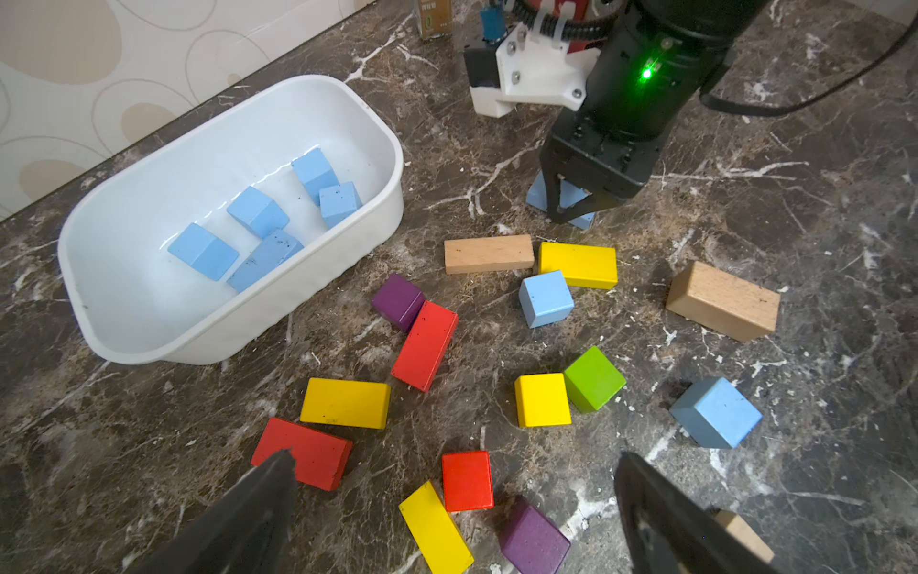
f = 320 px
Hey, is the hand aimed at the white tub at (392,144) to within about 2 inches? Nope
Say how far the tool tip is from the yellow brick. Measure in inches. Approx. 8.1 inches
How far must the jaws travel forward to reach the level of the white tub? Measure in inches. Approx. 8.4 inches
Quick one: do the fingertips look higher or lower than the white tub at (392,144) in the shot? Lower
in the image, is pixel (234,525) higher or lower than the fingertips Lower
